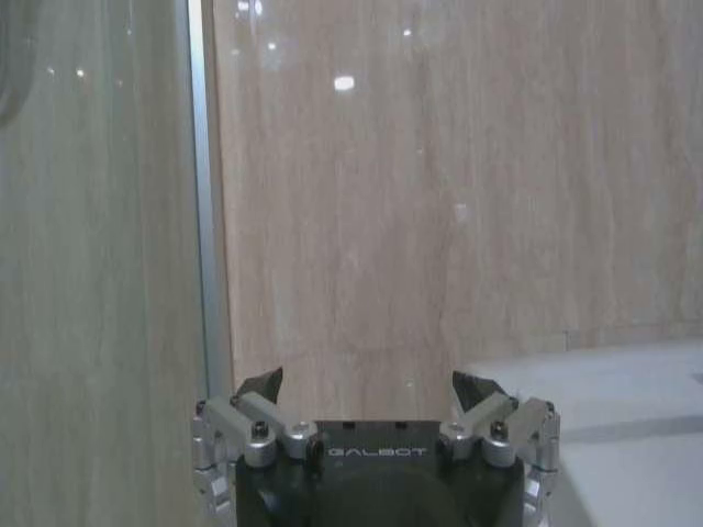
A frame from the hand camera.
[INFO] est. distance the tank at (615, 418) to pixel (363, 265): 37 centimetres.
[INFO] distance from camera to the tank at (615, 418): 32 centimetres.
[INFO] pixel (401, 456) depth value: 12 centimetres.
